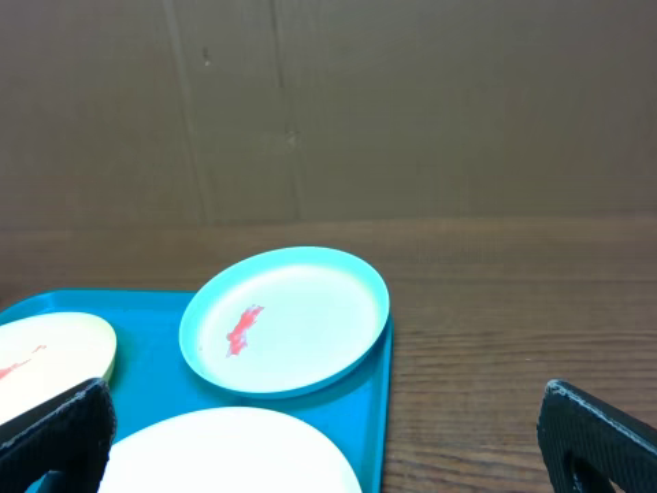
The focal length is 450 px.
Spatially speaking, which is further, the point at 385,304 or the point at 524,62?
the point at 524,62

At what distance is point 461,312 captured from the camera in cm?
41.7

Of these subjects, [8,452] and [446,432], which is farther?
[446,432]

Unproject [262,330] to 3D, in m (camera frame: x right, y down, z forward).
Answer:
(-0.059, 0.075, 0.398)

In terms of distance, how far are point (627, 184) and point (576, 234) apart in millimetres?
104

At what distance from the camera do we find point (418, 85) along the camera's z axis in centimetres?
54.6

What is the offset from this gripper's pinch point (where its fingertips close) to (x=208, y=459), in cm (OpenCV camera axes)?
(-7.6, 10.3, 19.1)

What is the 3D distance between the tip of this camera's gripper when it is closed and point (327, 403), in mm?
248

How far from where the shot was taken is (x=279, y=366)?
1.178 ft

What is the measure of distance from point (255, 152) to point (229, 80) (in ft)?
0.327

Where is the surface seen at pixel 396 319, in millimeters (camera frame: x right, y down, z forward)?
(63, 68, 416)

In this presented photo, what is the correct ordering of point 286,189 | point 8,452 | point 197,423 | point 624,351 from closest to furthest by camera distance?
point 8,452 < point 197,423 < point 624,351 < point 286,189

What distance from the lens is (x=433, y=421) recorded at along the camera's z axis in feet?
1.011

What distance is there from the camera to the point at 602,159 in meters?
0.547

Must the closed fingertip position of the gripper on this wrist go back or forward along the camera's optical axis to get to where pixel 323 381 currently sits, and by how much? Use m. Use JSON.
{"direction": "forward", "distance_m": 0.233}

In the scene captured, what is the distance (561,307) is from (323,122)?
35.7 centimetres

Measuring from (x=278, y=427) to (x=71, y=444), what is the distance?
225 millimetres

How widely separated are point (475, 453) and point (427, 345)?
0.357 feet

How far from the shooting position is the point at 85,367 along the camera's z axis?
0.388 meters

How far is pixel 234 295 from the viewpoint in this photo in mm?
442

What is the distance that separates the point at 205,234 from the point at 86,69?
0.278m

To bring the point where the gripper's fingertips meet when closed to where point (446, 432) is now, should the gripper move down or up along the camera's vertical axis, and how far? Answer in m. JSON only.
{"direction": "down", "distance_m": 0.090}

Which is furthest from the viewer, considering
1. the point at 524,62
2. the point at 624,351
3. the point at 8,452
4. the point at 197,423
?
the point at 524,62

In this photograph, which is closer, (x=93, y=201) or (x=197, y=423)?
(x=197, y=423)

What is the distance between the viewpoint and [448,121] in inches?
21.96

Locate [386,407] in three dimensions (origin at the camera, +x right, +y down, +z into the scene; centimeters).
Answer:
(4.1, 11.3, 31.2)

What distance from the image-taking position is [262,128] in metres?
0.600
